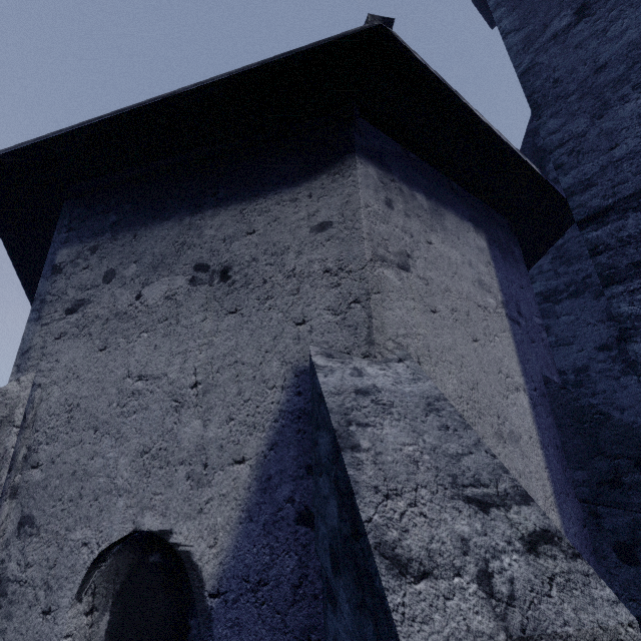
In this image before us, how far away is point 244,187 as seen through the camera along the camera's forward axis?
2.94 metres

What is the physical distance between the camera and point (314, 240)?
253 centimetres

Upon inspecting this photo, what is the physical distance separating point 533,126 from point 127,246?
24.8ft

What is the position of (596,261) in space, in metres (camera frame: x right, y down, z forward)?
(2.62, -0.56, 3.05)

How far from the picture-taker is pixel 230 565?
1904mm

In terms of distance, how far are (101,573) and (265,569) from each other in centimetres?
129

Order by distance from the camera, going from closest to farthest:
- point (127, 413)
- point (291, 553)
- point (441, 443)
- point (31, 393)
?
1. point (441, 443)
2. point (291, 553)
3. point (127, 413)
4. point (31, 393)

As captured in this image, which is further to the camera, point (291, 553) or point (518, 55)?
point (518, 55)

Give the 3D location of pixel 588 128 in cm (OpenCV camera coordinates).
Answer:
(276, -198, 330)

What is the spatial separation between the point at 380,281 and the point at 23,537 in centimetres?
321

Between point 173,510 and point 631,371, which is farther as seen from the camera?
point 631,371

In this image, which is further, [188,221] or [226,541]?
[188,221]

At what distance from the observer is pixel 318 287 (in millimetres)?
2375

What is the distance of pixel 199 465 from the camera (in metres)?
2.16

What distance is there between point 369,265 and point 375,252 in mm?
158

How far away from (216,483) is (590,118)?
15.8 feet

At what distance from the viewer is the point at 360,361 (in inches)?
81.7

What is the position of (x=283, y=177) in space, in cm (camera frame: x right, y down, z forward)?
(-32, -127, 285)

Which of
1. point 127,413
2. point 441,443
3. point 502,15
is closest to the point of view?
point 441,443

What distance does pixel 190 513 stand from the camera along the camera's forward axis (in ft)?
6.80

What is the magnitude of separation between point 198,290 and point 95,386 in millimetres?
1143

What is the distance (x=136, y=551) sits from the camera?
7.29ft

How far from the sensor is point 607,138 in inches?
124
